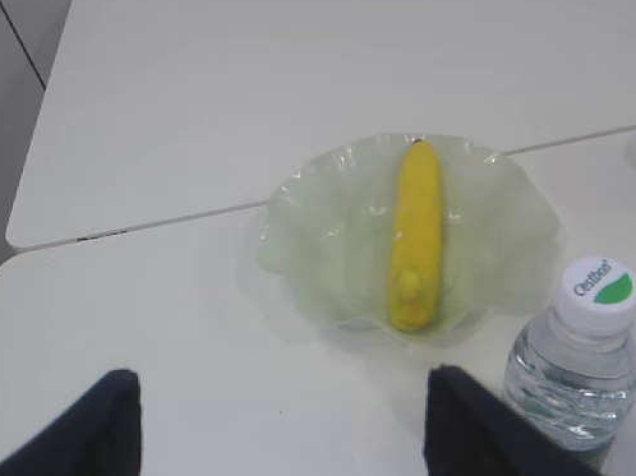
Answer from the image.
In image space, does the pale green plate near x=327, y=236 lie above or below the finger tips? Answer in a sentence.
In the picture, the pale green plate near x=327, y=236 is above the finger tips.

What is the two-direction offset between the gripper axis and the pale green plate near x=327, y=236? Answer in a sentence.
To center the pale green plate near x=327, y=236 on the tool axis, the gripper moves 4.4 cm to the right and 10.8 cm down.

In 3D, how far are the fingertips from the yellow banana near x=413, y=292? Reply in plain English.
Straight-line range from the fingertips to the yellow banana: 28.7 cm.

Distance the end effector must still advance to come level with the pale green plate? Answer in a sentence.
Counting only the direction the gripper points, the pale green plate is ahead of the jaw tips by 40.6 cm.

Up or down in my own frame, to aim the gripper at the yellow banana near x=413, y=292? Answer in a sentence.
To aim directly at the yellow banana near x=413, y=292, the end effector must shift, in its own frame, down.

